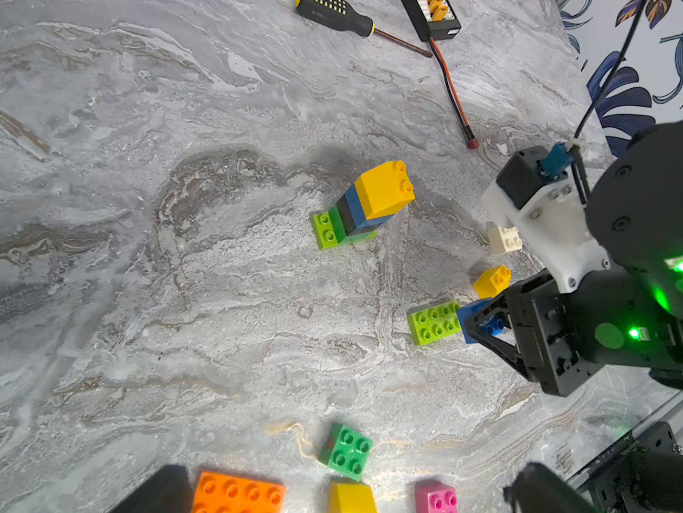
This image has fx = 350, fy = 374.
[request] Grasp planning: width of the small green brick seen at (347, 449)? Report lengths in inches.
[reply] 1.4 in
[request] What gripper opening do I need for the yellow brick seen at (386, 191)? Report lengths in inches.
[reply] 1.6 in
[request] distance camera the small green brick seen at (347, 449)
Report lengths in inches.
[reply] 11.5 in
